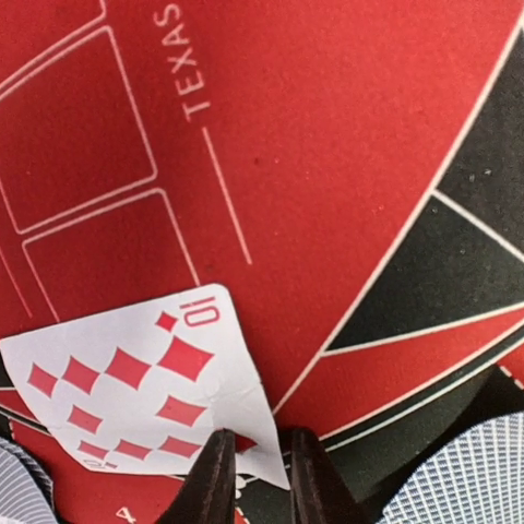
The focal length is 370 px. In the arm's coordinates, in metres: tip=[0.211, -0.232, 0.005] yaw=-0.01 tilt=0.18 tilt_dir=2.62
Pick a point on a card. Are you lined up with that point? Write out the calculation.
Card: at (132, 384)
Spot straight below the gripper: (263, 445)
Gap right in the image ≈ -0.035 m
Gap up in the image ≈ 0.018 m
Image right, in the arm's axes = (cos(yaw), sin(yaw)) = (cos(-0.01), sin(-0.01)) = (1.000, -0.010)
Image up, in the arm's axes = (-sin(yaw), cos(yaw)) = (0.010, 1.000)
Move = gap right × image right + gap up × image up = -0.035 × (1.000, -0.010) + 0.018 × (0.010, 1.000) = (-0.035, 0.018) m
Goal = tip + move = (0.211, -0.232) + (-0.035, 0.018) = (0.176, -0.214) m
Distance to move = √((-0.035)² + 0.018²) = 0.039 m
Lined up (within 0.02 m)? 0.039 ≥ 0.02, so no
